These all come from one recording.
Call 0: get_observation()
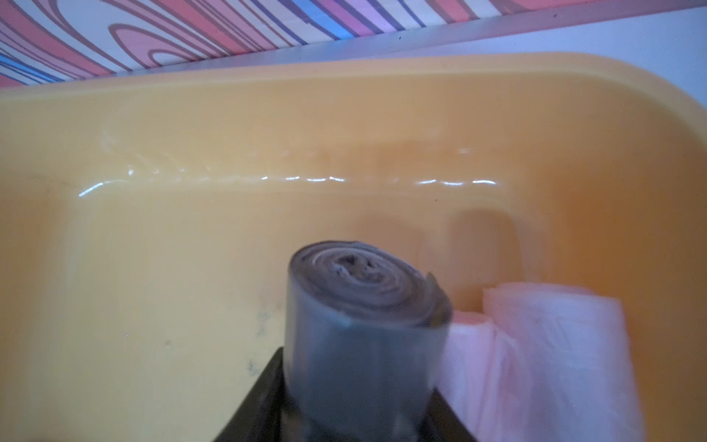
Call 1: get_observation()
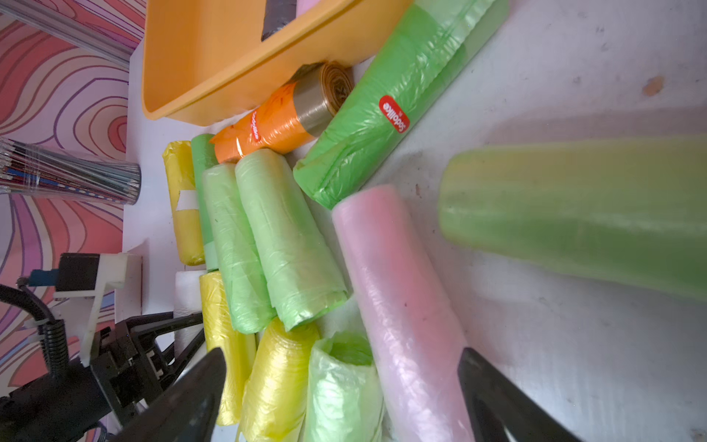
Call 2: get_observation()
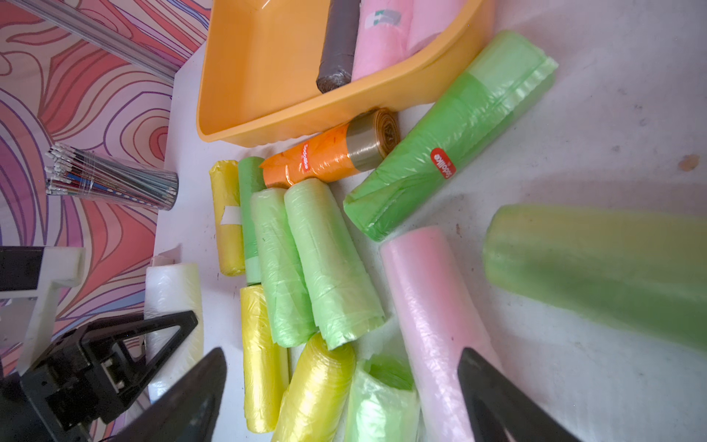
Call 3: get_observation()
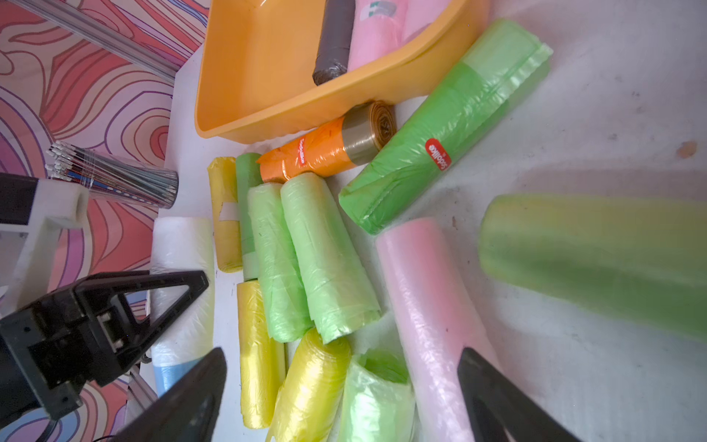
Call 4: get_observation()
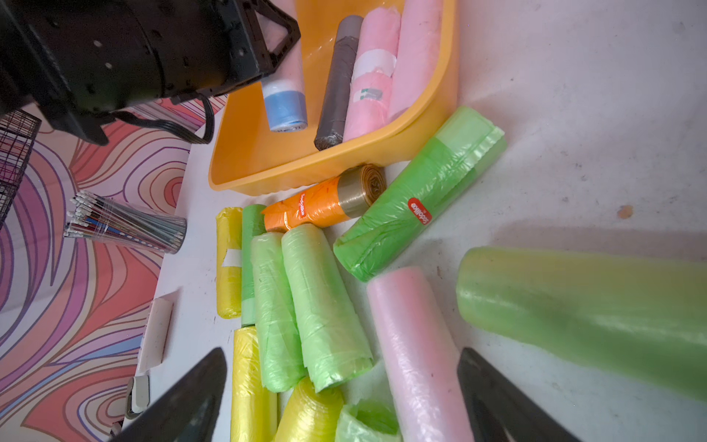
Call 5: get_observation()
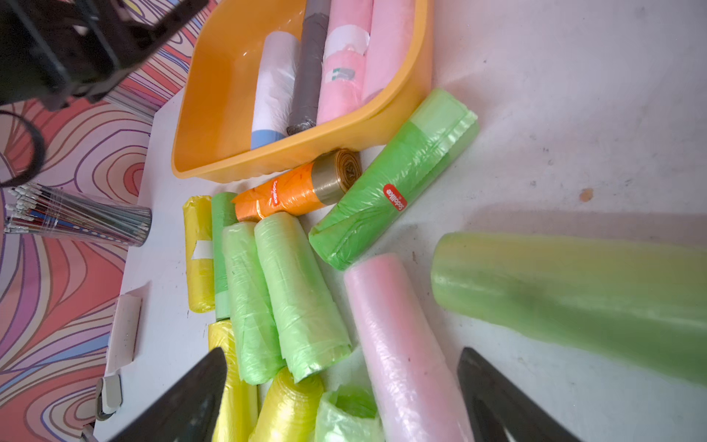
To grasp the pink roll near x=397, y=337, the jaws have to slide right.
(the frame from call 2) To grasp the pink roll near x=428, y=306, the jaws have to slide right.
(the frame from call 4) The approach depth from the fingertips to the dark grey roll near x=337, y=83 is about 25.6 cm.
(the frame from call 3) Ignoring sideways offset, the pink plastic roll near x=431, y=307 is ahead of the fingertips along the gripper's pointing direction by 4.8 cm.
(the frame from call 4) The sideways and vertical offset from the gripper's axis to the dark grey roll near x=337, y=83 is 0.8 cm to the left and 9.2 cm up.
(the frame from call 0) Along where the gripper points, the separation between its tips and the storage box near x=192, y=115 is 7.4 cm.
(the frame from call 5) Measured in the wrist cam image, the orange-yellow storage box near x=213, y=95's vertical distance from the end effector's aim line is 7.7 cm up.
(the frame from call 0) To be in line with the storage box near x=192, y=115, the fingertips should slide 7.8 cm to the left.
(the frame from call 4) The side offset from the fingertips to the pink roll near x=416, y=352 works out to 4.7 cm to the right.
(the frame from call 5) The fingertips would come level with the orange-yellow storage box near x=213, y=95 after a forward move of 37.9 cm.
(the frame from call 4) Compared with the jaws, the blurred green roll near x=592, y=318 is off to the right.
